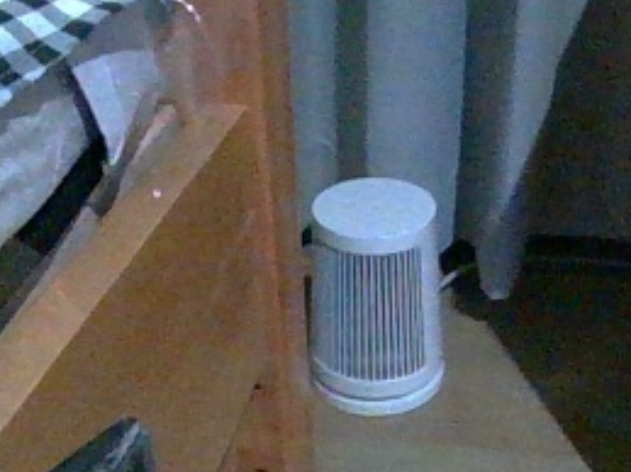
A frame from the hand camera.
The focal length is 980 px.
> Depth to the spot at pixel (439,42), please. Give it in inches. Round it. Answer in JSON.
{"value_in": 35}
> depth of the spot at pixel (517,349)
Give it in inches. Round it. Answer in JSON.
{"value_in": 39}
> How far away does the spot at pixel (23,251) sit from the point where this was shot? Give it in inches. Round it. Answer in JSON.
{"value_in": 14}
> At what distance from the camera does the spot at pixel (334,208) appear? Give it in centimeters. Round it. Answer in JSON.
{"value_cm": 89}
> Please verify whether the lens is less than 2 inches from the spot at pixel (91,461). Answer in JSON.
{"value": false}
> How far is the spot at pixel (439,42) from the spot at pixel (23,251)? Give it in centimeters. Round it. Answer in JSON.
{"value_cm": 60}
